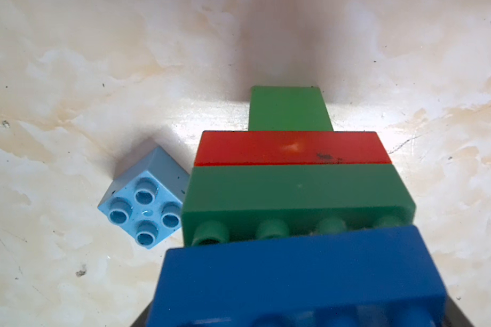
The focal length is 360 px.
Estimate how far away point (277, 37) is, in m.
0.15
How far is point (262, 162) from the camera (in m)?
0.11
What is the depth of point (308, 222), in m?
0.10
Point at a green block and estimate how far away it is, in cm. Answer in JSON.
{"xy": [267, 201], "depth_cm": 9.8}
